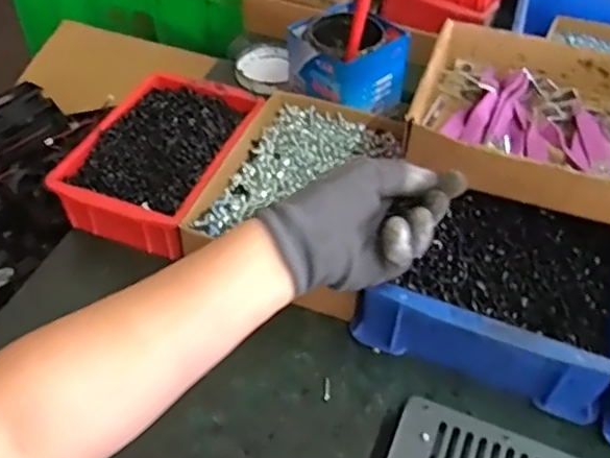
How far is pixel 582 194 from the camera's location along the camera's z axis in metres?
0.50

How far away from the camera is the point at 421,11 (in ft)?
2.57

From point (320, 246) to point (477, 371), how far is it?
7.33 inches

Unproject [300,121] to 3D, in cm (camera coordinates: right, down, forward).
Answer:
(-0.4, -11.0, 65.3)

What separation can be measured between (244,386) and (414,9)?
20.50 inches

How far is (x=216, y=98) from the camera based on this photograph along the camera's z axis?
65.4cm

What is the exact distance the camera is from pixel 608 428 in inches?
18.37

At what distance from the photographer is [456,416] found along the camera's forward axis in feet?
1.54

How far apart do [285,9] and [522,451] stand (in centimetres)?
59.3

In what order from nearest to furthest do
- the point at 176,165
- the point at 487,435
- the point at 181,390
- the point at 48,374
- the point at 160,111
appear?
the point at 48,374, the point at 181,390, the point at 487,435, the point at 176,165, the point at 160,111

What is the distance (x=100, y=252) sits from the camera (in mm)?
595

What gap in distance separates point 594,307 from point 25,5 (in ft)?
3.31

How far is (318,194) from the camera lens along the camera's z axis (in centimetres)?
40.7

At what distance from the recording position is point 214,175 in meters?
0.57

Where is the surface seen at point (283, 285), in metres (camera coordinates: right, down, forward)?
(-0.014, 0.035, 0.400)

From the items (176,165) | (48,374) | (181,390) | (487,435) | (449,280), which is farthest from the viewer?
(176,165)

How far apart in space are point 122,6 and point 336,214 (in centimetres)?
79.0

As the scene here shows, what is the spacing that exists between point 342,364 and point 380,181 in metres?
0.17

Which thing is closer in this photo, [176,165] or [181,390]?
[181,390]

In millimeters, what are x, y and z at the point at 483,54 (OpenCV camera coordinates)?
(177, -173, 633)

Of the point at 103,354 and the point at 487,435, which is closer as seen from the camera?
the point at 103,354

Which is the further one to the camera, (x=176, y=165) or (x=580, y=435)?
(x=176, y=165)

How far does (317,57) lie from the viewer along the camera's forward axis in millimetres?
648
